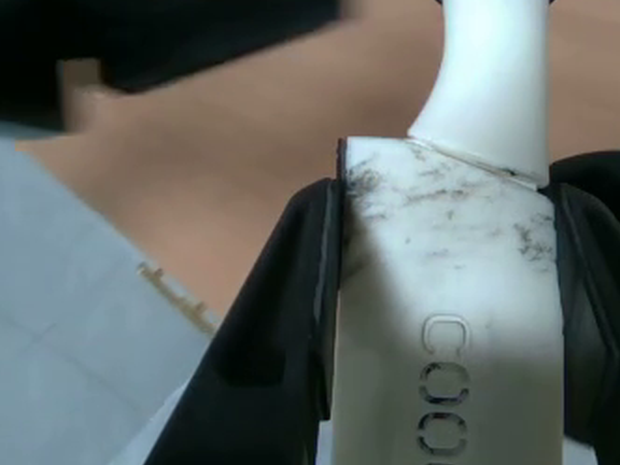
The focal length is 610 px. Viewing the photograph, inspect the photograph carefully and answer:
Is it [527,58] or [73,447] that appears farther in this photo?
[73,447]

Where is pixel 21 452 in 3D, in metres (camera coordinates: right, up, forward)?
(-0.538, -0.417, 1.255)

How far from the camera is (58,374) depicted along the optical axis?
1.233m

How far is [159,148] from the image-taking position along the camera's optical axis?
776 mm

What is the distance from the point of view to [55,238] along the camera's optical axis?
1106 millimetres

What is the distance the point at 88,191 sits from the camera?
2.501 feet

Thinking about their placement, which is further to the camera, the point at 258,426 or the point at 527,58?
the point at 527,58

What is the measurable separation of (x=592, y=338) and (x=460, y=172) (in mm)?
45

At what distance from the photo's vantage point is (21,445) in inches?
49.07

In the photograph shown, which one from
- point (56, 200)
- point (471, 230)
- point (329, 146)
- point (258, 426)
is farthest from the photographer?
point (56, 200)

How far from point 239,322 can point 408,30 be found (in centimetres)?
74.6

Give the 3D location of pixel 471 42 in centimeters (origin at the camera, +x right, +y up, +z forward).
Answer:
(3.5, 4.1, 12.6)

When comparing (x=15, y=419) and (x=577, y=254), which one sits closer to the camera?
(x=577, y=254)

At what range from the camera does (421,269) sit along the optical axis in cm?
11.7

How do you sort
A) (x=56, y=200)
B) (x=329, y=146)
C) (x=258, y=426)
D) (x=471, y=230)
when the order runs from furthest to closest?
1. (x=56, y=200)
2. (x=329, y=146)
3. (x=471, y=230)
4. (x=258, y=426)

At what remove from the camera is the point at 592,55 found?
62.3 cm

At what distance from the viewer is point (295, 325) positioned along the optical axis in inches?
3.71

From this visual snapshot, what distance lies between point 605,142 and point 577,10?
0.733ft

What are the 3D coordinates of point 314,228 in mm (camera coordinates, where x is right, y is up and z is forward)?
(1, 1, 114)

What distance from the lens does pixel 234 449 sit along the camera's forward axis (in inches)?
2.95

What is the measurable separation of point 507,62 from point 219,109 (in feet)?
2.273

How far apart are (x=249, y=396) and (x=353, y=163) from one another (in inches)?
2.37

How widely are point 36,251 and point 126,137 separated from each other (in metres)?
0.386
